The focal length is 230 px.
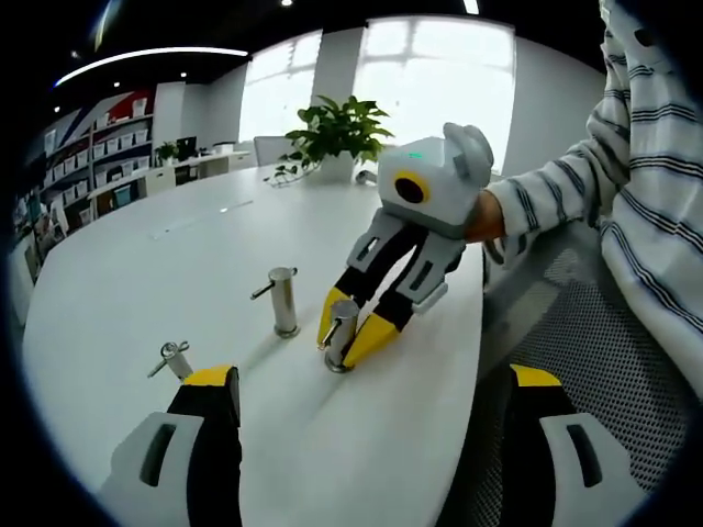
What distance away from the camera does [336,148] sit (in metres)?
0.751

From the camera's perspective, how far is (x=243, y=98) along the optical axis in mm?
2923

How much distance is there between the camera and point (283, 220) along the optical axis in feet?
1.476

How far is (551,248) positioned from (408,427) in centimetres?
25.3

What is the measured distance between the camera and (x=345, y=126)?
2.464 feet

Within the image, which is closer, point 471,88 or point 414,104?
point 471,88

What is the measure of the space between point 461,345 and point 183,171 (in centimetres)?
418.8

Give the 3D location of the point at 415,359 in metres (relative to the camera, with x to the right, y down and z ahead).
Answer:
(0.045, 0.084, 0.200)

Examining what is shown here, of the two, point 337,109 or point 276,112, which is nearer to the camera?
point 337,109

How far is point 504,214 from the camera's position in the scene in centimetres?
19.0

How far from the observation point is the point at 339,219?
487mm

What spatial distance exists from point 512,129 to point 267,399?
2549 millimetres

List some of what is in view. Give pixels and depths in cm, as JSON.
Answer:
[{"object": "potted plant", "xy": [335, 125], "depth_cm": 75.0}]

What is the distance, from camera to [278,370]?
0.170 meters

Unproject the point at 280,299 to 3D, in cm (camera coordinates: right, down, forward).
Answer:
(-7.1, 2.5, 18.0)

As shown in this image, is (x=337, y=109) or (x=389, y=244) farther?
(x=337, y=109)

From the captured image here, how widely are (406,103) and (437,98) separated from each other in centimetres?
34.4

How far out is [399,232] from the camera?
0.626 ft
